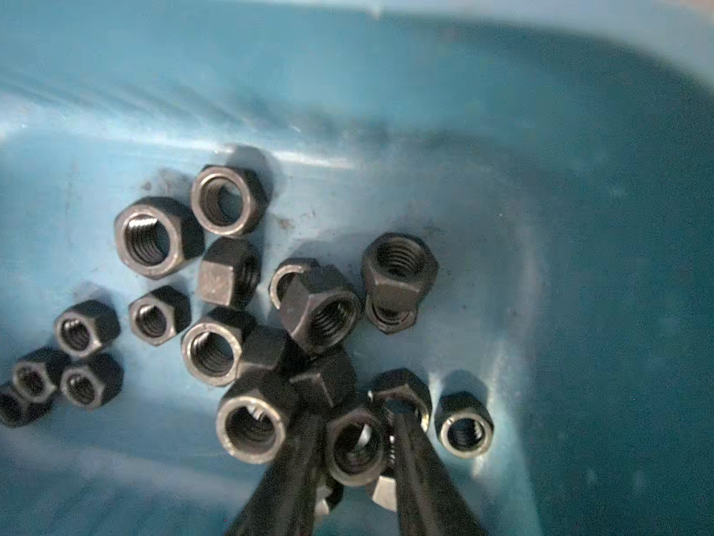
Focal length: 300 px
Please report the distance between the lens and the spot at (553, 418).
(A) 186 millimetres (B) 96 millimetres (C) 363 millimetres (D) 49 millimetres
B
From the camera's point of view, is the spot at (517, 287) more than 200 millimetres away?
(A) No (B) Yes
A
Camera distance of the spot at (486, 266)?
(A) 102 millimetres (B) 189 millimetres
A
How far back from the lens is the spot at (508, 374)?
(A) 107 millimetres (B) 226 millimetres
A
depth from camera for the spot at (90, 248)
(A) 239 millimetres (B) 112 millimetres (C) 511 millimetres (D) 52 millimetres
B
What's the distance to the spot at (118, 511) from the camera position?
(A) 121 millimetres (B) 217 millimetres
A
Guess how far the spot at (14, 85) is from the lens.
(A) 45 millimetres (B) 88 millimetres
B
